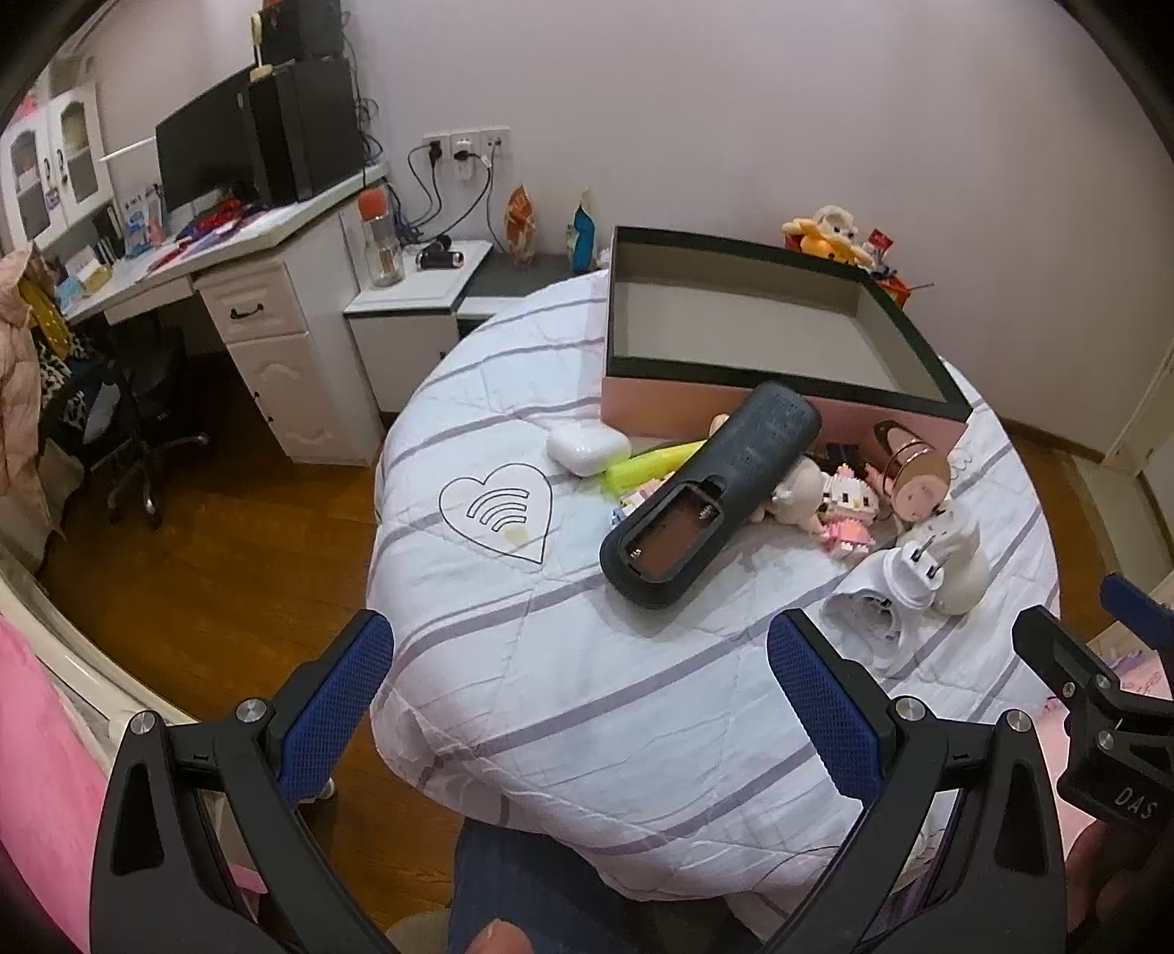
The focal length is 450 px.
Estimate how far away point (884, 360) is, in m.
0.360
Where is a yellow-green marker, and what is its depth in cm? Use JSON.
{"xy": [650, 464], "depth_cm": 25.7}
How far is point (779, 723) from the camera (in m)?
0.175
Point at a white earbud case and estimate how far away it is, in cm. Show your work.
Pixel: (588, 450)
Opposite edges: (548, 450), (632, 445)
Apparent size = √((632 − 548)² + (450 − 445)²) = 84 px
Physical size ≈ 5.0 cm
Distance = focal length × physical size / apparent size = 450 × 5.0 / 84 = 26.8 cm
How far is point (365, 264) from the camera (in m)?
0.976
